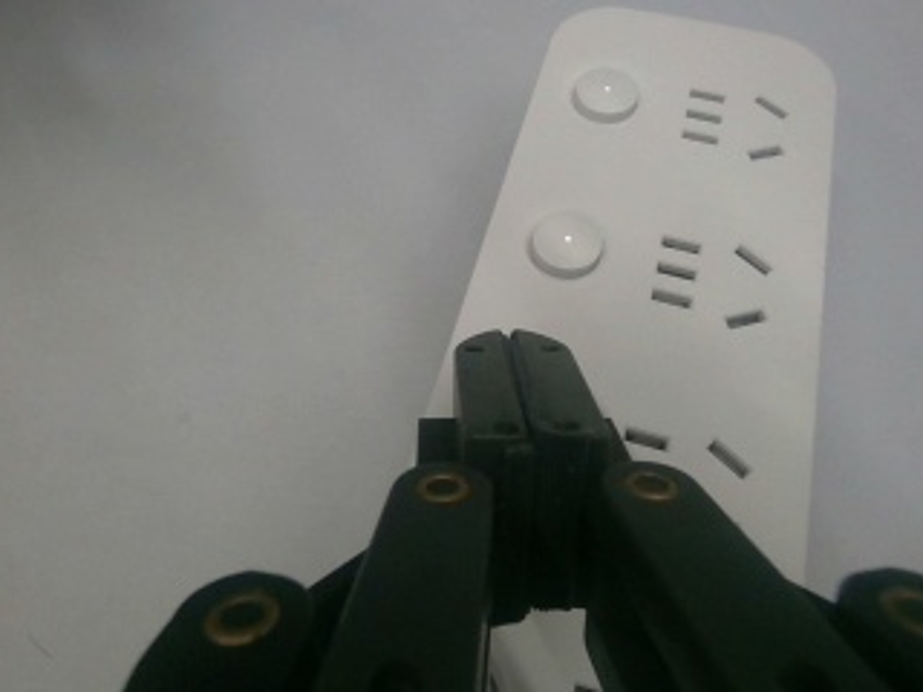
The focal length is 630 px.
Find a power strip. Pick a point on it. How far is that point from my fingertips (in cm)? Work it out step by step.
Where the fingertips would meet: pixel (487, 382), depth ~ 11.2 cm
Power strip: pixel (653, 258), depth ~ 12.7 cm
Forward = object depth - fingertip depth = 12.7 - 11.2 = 1.5 cm
Right of the fingertips ~ 3.5 cm
Down from the fingertips ~ -2.4 cm
Total distance = sqrt(forward**2 + right**2 + down**2) = sqrt(1.5**2 + 3.5**2 + (-2.4)**2) = 4.5 cm
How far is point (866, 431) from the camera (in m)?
0.144
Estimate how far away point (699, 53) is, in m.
0.150
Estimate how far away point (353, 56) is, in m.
0.198
